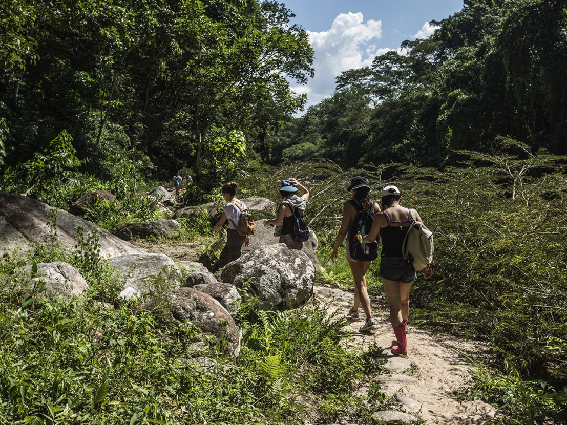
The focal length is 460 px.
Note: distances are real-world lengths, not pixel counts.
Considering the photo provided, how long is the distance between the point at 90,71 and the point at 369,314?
1569 cm

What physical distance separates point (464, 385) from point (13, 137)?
14.5 m

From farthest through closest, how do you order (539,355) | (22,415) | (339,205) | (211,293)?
(339,205)
(211,293)
(539,355)
(22,415)

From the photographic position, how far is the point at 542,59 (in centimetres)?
1576

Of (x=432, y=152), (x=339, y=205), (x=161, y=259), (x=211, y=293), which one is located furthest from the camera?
(x=432, y=152)

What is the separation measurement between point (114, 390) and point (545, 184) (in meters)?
6.93

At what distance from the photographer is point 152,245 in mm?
9752

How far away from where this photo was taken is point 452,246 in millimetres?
6371

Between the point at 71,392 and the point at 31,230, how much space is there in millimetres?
4037

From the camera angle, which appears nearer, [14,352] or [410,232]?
[14,352]

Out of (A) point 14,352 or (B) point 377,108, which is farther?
(B) point 377,108

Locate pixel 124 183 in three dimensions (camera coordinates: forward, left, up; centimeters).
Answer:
(1551, 544, 101)

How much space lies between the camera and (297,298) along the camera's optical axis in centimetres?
582

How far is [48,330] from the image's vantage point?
10.4 ft

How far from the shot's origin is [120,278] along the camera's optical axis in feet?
17.9

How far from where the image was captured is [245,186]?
45.8ft

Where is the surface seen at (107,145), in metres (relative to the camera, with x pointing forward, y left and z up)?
(17.62, 6.82, 2.59)

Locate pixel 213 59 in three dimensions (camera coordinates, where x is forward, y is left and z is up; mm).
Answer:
(15380, 2352, 5154)

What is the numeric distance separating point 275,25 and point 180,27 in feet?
45.9

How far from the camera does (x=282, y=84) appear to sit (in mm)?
16363

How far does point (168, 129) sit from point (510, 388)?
2018 cm

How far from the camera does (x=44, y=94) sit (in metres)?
15.9

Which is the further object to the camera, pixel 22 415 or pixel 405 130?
pixel 405 130
